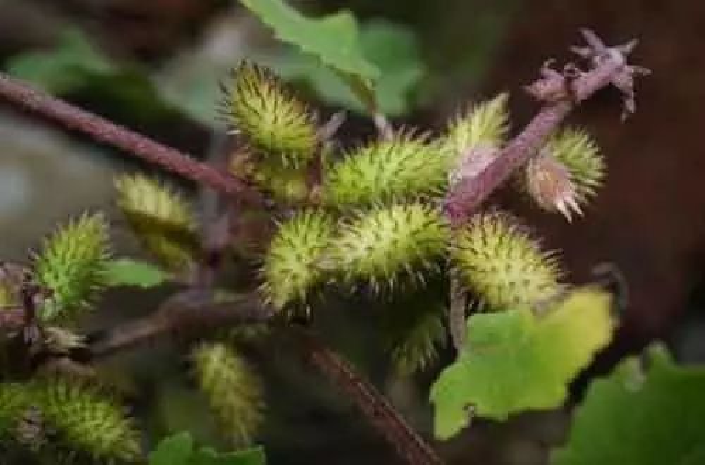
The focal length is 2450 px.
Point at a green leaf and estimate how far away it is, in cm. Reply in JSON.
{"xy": [520, 360], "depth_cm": 35.9}
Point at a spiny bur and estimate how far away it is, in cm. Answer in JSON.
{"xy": [387, 172], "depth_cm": 40.4}
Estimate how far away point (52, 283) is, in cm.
41.2
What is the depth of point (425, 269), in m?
0.402
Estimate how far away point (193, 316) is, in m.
0.446
